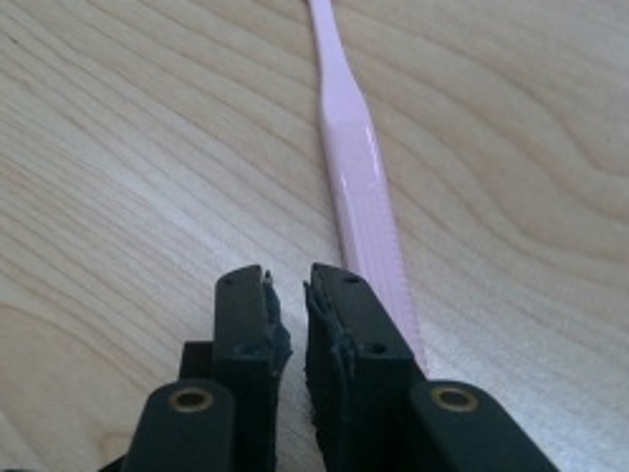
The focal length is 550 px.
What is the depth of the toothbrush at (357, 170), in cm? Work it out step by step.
Actual size ~ 1.3 cm
Opposite edges: (331, 176), (382, 165)
Size in pixels = sqrt((382 - 331)**2 + (176 - 165)**2) = 52 px
Depth = focal length * actual size / size in pixels = 550 * 1.3 / 52 = 13.8 cm
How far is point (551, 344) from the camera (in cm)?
11.3
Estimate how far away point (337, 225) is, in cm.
13.1
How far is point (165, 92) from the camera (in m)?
0.157
